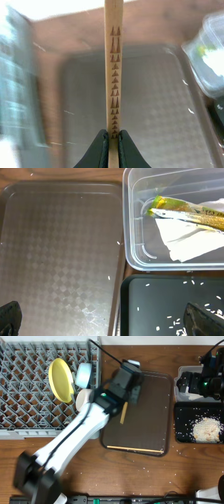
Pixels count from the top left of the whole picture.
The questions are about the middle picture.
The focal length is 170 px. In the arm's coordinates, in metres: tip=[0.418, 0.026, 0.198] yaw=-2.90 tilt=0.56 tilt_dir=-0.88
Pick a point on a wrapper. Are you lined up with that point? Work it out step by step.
Wrapper: at (198, 213)
Spot straight below the gripper: (131, 284)
Error right in the image ~ 0.101 m
Error up in the image ~ 0.109 m
Image right, in the arm's axes = (cos(yaw), sin(yaw)) = (cos(-2.90), sin(-2.90)) = (-0.971, -0.239)
Image up, in the arm's axes = (-sin(yaw), cos(yaw)) = (0.239, -0.971)
Move = error right * image right + error up * image up = 0.101 * (-0.971, -0.239) + 0.109 * (0.239, -0.971) = (-0.072, -0.130) m
Target = tip + move = (0.418, 0.026) + (-0.072, -0.130) = (0.346, -0.104) m
Distance to move = sqrt((-0.072)**2 + (-0.130)**2) = 0.149 m
Lined up (within 0.02 m)? 0.149 >= 0.02, so no
